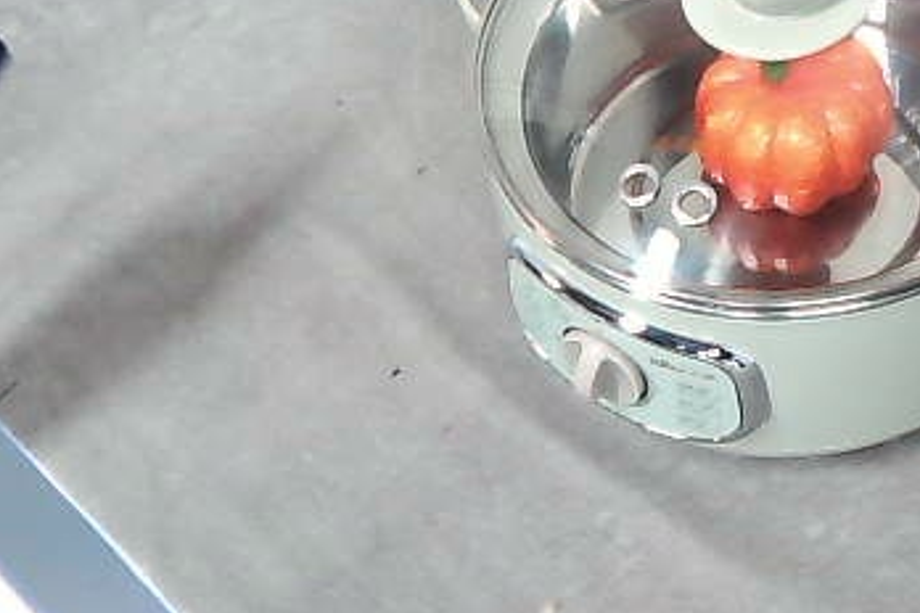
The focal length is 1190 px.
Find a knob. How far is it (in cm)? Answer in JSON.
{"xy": [604, 373], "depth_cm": 46.1}
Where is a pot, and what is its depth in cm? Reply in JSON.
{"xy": [757, 334], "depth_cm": 41.6}
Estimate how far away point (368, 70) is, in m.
0.68
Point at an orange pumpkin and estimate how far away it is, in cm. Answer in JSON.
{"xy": [794, 130], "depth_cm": 47.4}
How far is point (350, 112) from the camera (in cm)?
66.5
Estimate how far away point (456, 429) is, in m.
0.56
